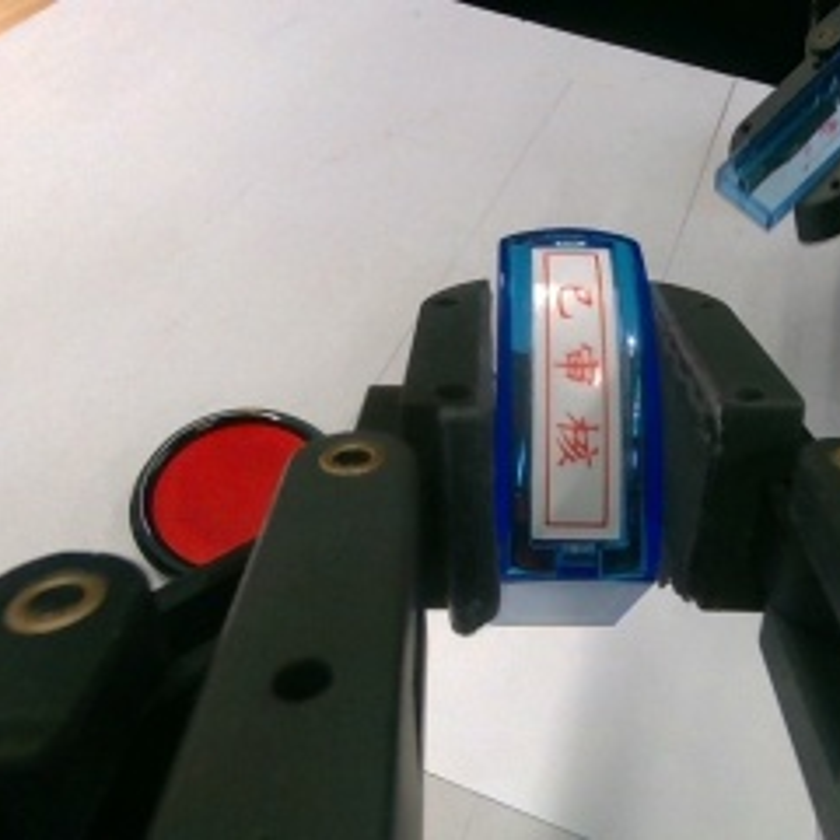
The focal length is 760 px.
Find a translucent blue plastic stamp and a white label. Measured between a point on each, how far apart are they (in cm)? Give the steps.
Translucent blue plastic stamp: pixel (579, 453), depth: about 10.0 cm
White label: pixel (572, 358), depth: about 10.3 cm
Offset in the image plane: about 1.3 cm
Depth offset = 10.3 - 10.0 = 0.3 cm
Distance = sqrt(offset in the image plane^2 + depth offset^2) = sqrt(1.3^2 + 0.3^2) = 1.3 cm
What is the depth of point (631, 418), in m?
0.102
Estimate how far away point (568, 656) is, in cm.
24.0
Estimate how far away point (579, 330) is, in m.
0.104
